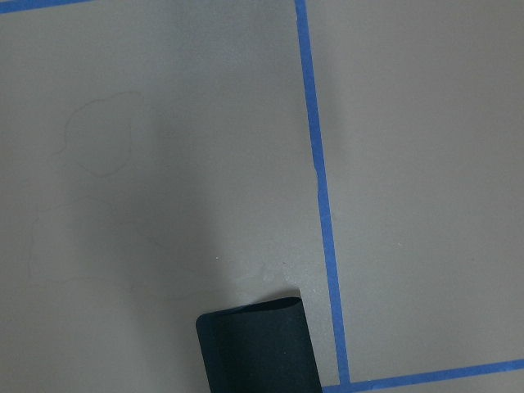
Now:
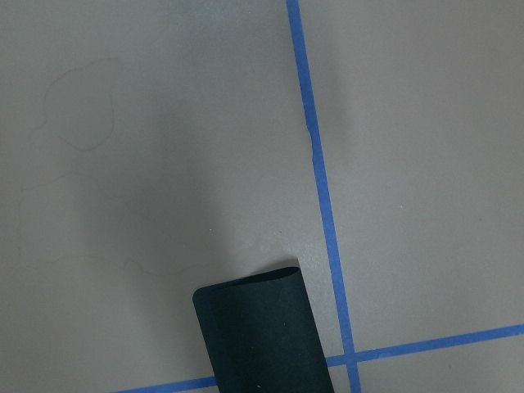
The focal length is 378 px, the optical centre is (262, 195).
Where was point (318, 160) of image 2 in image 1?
[322, 196]
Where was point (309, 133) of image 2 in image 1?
[315, 171]
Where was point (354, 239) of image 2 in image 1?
[353, 273]
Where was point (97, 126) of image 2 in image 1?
[115, 154]
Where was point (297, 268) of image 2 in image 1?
[299, 298]
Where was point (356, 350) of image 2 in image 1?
[351, 381]
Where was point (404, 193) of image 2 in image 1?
[402, 231]
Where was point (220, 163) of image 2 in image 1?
[230, 194]
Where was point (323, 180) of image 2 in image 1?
[327, 215]
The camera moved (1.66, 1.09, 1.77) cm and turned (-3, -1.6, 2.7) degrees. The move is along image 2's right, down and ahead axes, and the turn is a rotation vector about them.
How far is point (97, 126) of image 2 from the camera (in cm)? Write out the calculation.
In image 1: (115, 154)
Lens distortion: small
Corrected for the turn = (115, 154) rotated by (3, 1.6, -2.7) degrees = (124, 141)
Shift in x = 124 - 97 = 27 px
Pixels from centre = 124 - 262 = -138 px
Depth = (focal length * move right - pixels from centre * move ahead) / shift = (378 * 1.66 - (-138) * 1.77) / 27 = (627.48 - (-244.26)) / 27 = 871.74 / 27 = 32.3 cm
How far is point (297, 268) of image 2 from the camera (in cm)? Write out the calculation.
In image 1: (299, 298)
Lens distortion: small
Corrected for the turn = (299, 298) rotated by (3, 1.6, -2.7) degrees = (313, 275)
Shift in x = 313 - 297 = 16 px
Pixels from centre = 313 - 262 = 51 px
Depth = (focal length * move right - pixels from centre * move ahead) / shift = (378 * 1.66 - 51 * 1.77) / 16 = (627.48 - 90.27) / 16 = 537.21 / 16 = 33.6 cm
